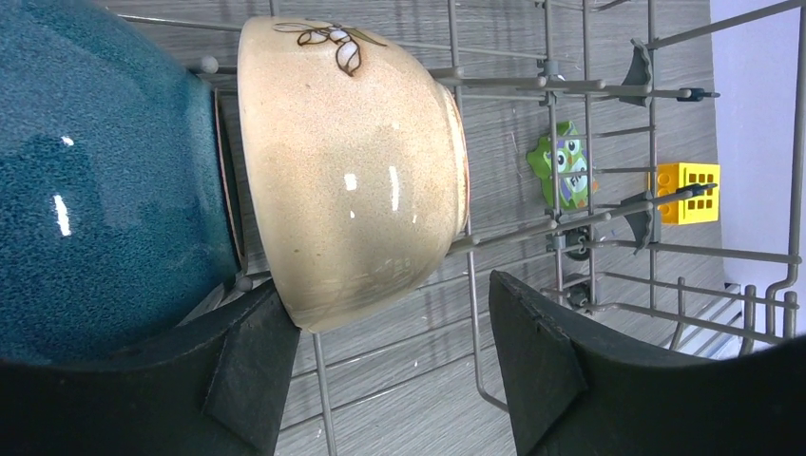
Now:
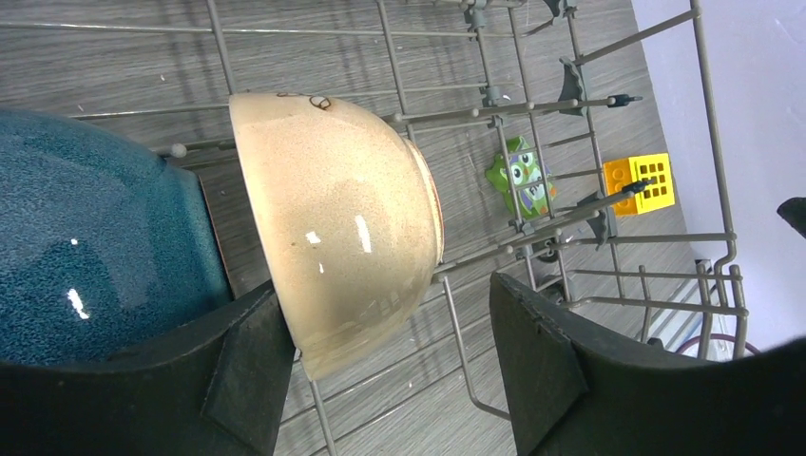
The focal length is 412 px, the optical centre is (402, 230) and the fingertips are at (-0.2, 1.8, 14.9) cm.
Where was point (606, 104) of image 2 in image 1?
[676, 97]
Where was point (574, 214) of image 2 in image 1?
[617, 211]
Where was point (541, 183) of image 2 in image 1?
[584, 175]
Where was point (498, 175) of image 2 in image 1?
[540, 159]
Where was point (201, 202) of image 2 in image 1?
[209, 115]
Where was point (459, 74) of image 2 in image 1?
[516, 44]
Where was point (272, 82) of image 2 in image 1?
[317, 17]
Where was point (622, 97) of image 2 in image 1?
[696, 91]
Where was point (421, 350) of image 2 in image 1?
[432, 330]
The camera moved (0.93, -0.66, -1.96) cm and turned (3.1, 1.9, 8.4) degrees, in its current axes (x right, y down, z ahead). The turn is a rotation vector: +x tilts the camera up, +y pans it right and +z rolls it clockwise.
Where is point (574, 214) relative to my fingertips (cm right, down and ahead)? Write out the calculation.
In image 1: (617, 211)
Lens distortion: small
With the camera's turn undone = (617, 211) rotated by (-3.1, -1.9, -8.4) degrees = (596, 204)
Parallax in x = 596 - 574 = 22 px
Pixels from centre = 596 - 402 = 194 px
Depth = (focal length * move right - pixels from centre * move ahead) / parallax = (412 * 0.93 - 194 * (-1.96)) / 22 = (383.16 - (-380.24)) / 22 = 763.4 / 22 = 34.7 cm
Right of the camera = (x - centre x) * depth / focal length = (574 - 402) * 34.7 / 412 = 14.5 cm
Down from the camera = (y - centre y) * depth / focal length = (214 - 230) * 34.7 / 412 = -1.3 cm
Offset = (right, down, depth) - fingertips = (14.5, -1.3, 34.7) - (-0.2, 1.8, 14.9) = (14.7, -3.1, 19.8) cm
Between the fingers? no
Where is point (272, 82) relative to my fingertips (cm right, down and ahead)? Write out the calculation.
In image 1: (317, 17)
Lens distortion: small
With the camera's turn undone = (317, 17) rotated by (-3.1, -1.9, -8.4) degrees = (277, 58)
Parallax in y = 58 - 82 = -24 px
Pixels from centre = 58 - 230 = -172 px
Depth = (focal length * move down - pixels from centre * move ahead) / parallax = (412 * (-0.66) - (-172) * (-1.96)) / (-24) = (-271.92 - 337.12) / (-24) = -609.04 / (-24) = 25.4 cm
Right of the camera = (x - centre x) * depth / focal length = (272 - 402) * 25.4 / 412 = -8.0 cm
Down from the camera = (y - centre y) * depth / focal length = (82 - 230) * 25.4 / 412 = -9.1 cm
Offset = (right, down, depth) - fingertips = (-8.0, -9.1, 25.4) - (-0.2, 1.8, 14.9) = (-7.8, -10.9, 10.5) cm
Between the fingers? no
